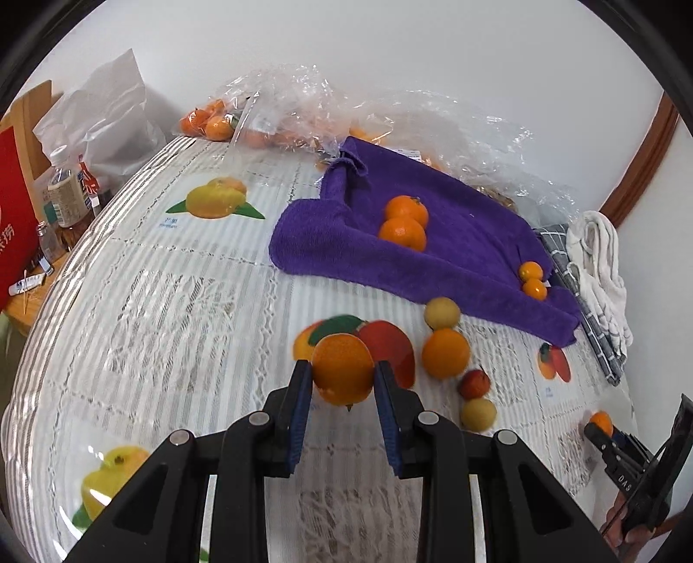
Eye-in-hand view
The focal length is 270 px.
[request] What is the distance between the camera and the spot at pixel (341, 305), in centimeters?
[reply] Somewhere near 18.4 centimeters.
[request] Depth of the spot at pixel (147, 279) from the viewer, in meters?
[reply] 0.145 meters from the camera.
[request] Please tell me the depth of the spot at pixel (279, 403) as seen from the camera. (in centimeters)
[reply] I'd say 8.5 centimeters.
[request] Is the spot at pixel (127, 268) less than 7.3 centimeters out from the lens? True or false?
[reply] false
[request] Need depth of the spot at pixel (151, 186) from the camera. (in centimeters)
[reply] That's 19.4 centimeters.
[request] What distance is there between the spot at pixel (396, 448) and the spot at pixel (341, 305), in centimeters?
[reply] ~12.4 centimeters
